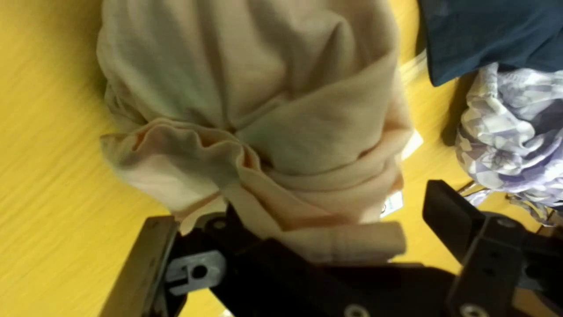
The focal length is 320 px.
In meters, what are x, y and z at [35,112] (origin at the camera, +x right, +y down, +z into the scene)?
(-0.134, -0.026, 0.177)

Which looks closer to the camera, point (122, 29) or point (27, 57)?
point (122, 29)

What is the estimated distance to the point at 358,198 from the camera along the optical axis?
12.6 cm

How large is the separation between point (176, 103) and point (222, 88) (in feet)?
0.08

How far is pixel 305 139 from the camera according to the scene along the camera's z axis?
12.3 centimetres

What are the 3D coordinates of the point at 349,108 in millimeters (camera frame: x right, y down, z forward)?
(25, -19, 118)

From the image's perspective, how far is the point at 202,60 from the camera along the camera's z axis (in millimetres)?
130

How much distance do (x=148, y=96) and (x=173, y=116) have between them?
1.3 cm

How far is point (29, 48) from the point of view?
0.16m

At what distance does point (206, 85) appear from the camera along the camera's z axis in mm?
134

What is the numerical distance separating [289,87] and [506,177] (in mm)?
203

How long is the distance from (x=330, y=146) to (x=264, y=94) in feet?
0.12

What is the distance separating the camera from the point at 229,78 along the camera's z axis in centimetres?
12.9

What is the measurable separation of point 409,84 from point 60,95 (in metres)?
0.23

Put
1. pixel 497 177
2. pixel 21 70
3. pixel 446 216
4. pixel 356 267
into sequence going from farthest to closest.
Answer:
pixel 497 177
pixel 21 70
pixel 446 216
pixel 356 267

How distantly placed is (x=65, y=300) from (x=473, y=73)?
38.0cm

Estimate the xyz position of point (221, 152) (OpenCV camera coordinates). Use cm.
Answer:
(-2.5, -0.3, 13.6)

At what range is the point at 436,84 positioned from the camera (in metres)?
0.22

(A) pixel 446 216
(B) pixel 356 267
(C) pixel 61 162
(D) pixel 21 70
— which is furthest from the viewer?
(C) pixel 61 162

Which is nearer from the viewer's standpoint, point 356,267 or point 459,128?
point 356,267

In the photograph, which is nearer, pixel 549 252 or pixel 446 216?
pixel 549 252

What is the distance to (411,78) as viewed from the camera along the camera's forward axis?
23.9 centimetres

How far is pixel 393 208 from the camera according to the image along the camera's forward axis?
0.34 meters
